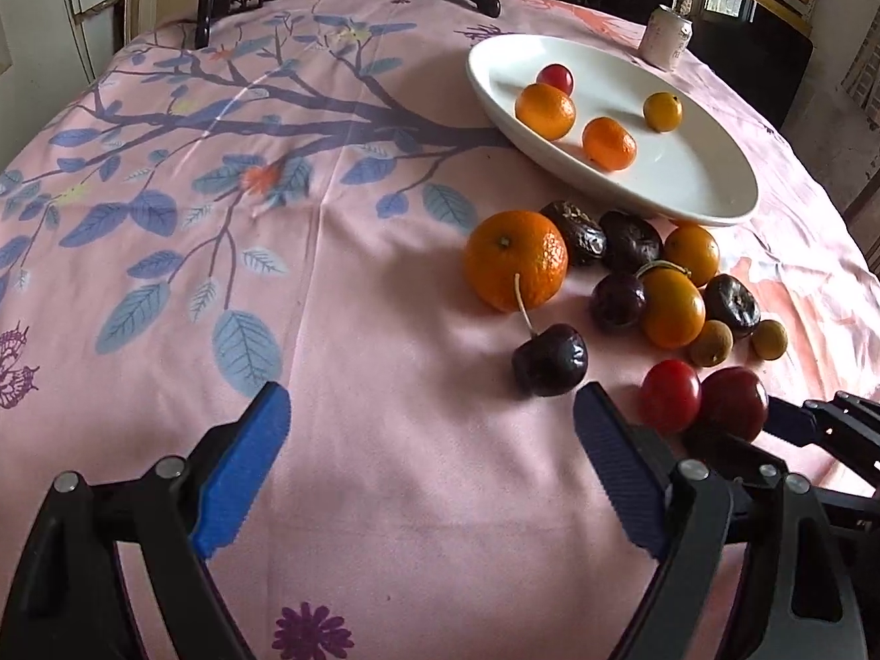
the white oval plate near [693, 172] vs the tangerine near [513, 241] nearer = The tangerine.
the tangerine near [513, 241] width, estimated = 45 mm.
